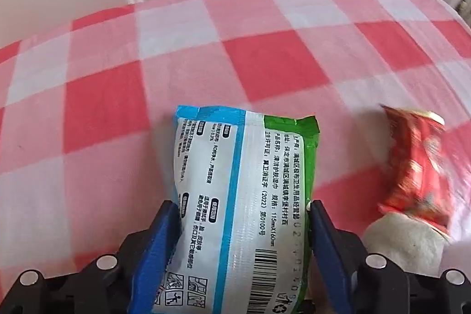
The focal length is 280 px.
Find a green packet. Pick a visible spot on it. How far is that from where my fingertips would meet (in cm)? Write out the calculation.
Where the fingertips would meet: pixel (245, 209), depth ≈ 13.1 cm
Green packet: pixel (234, 284), depth ≈ 9.5 cm
Forward = object depth - fingertip depth = 9.5 - 13.1 = -3.6 cm
Right of the fingertips ≈ -0.4 cm
Down from the fingertips ≈ 2.1 cm
Total distance = √(forward² + right² + down²) = √((-3.6)² + (-0.4)² + 2.1²) = 4.2 cm
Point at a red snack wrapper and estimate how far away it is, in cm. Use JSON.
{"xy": [420, 194], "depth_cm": 11.9}
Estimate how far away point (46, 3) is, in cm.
19.8
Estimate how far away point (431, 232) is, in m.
0.089
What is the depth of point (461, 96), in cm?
17.9
